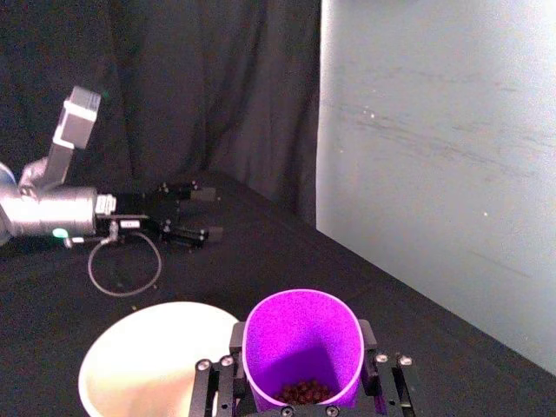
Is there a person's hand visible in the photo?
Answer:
No, none is visible.
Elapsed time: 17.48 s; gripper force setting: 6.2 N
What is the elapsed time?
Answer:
17.48 s
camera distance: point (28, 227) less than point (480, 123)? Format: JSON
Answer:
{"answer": true}
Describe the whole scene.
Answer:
A purple cup with small dark reddish-brown pieces inside is at the bottom of the view, next to a round, pale plate-like object on a black surface. Another robot arm with a gripper reaches in from the left. Behind them are a black curtain and a plain grey panel on the right.
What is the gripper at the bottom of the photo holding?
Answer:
A purple cup.
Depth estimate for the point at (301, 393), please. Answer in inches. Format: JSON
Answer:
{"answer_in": 6.7}
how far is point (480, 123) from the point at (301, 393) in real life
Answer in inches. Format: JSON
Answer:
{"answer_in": 25.9}
